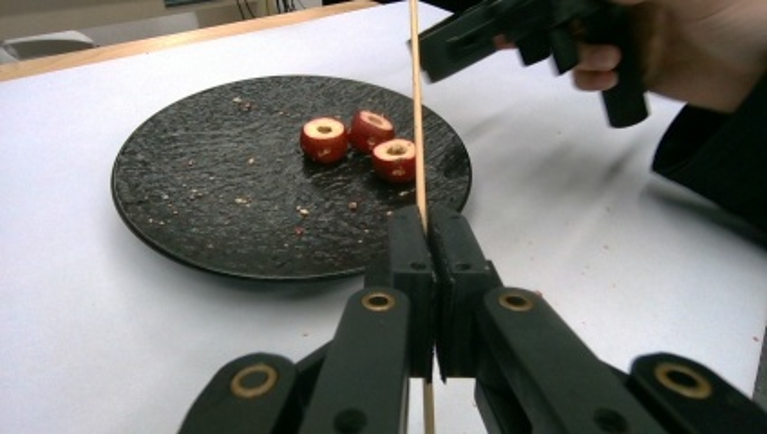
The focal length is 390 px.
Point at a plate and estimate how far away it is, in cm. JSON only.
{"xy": [257, 214], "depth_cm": 21.5}
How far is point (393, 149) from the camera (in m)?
0.247
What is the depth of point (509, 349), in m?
0.061
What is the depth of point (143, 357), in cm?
16.3
